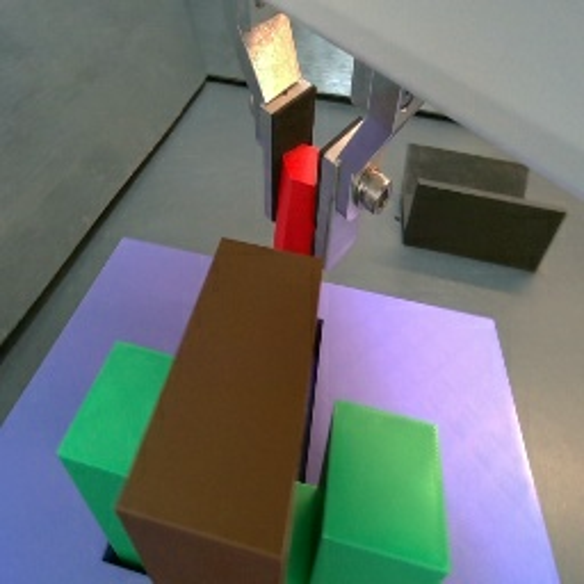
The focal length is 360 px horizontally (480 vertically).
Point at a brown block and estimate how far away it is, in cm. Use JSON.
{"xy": [208, 496], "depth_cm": 6.4}
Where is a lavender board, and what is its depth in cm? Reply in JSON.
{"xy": [443, 368], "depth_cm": 18.4}
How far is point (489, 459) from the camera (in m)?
0.157
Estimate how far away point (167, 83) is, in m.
0.439
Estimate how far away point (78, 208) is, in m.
0.302
